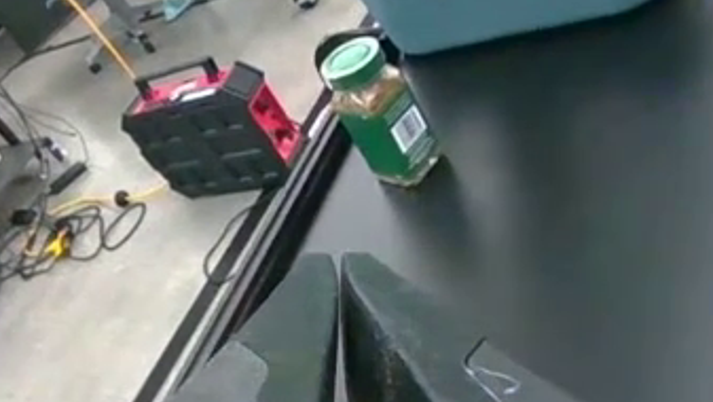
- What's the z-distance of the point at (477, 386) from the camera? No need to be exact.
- 7 cm.
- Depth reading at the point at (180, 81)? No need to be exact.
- 217 cm.
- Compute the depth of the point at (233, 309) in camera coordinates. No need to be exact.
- 49 cm.
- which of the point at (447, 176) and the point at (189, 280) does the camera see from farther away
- The point at (189, 280).
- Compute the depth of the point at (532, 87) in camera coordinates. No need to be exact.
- 54 cm.
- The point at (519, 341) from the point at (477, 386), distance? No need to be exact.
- 33 cm.
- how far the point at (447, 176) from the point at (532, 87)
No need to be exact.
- 10 cm.
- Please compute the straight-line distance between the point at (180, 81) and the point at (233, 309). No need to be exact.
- 181 cm.
